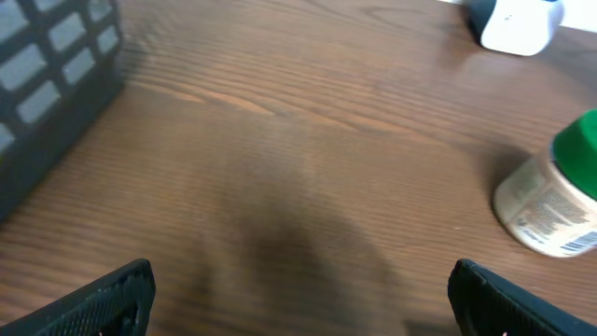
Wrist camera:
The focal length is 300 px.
Compute the depth of the bottle at (546, 196) in camera coordinates. Measure in centimetres. -> roughly 18.8 cm
Relative to where the hand is now, is the bottle at (546, 196) left or right? -> right
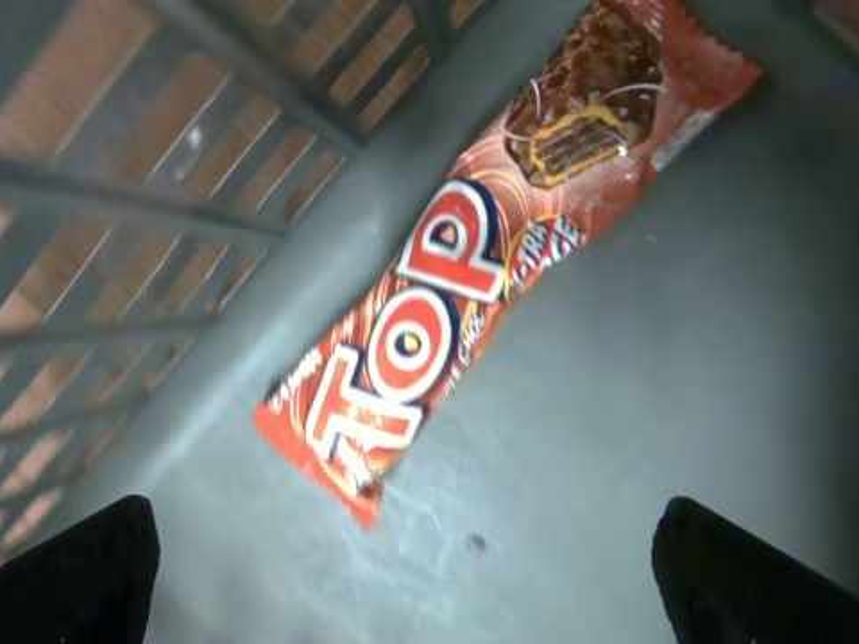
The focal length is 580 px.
Compute the depth of the orange-red snack wrapper in camera coordinates. Measure in centimetres. -> roughly 15.8 cm
Relative to where the hand is now, is the orange-red snack wrapper left or right? -> right
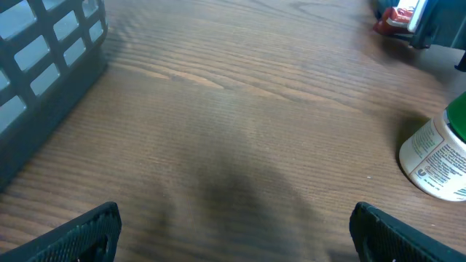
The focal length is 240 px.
Compute the depth of the bottle in camera coordinates. Measure in centimetres. -> roughly 19.0 cm
Relative to where the hand is now, is the grey basket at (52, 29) left or right? -> left
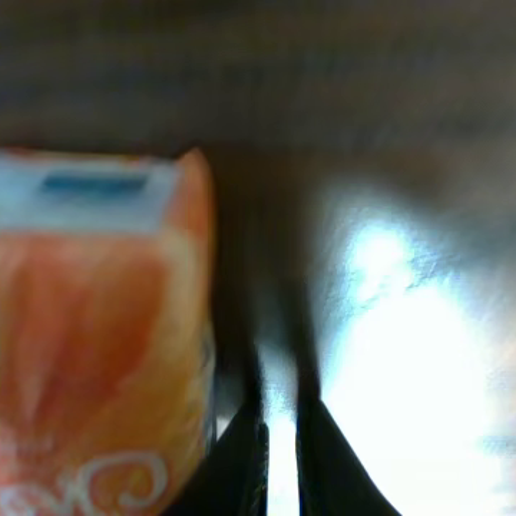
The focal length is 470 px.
Compute the depth of the orange-red snack wrapper in camera coordinates. Measure in centimetres. -> roughly 6.3 cm
Relative to where the hand is now, is the orange-red snack wrapper left or right? -> left
